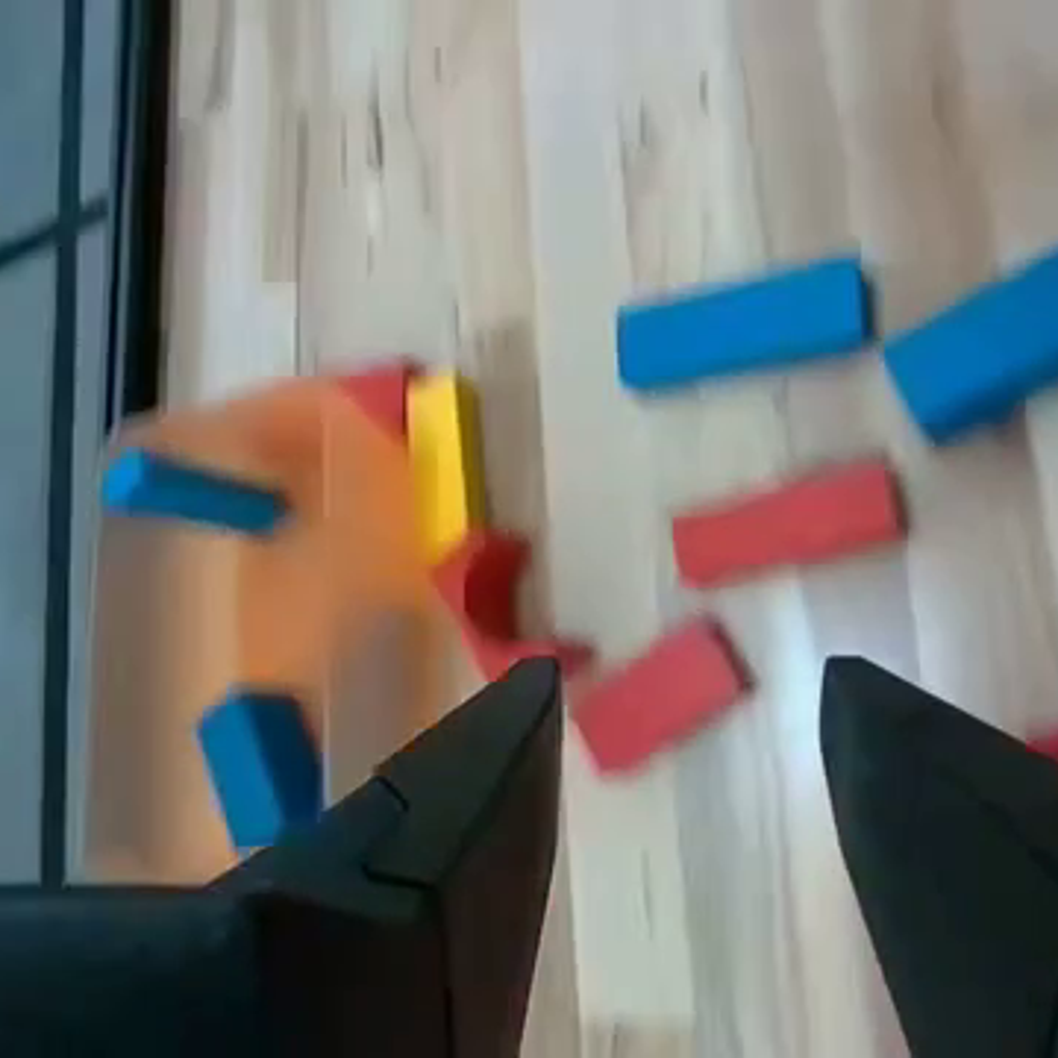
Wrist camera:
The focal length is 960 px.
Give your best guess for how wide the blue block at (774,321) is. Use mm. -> 31 mm.
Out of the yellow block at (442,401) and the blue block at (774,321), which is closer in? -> The blue block.
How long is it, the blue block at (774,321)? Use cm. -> 9.1 cm.
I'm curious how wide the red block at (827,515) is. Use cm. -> 2.5 cm.
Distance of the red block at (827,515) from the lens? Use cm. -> 30.6 cm.
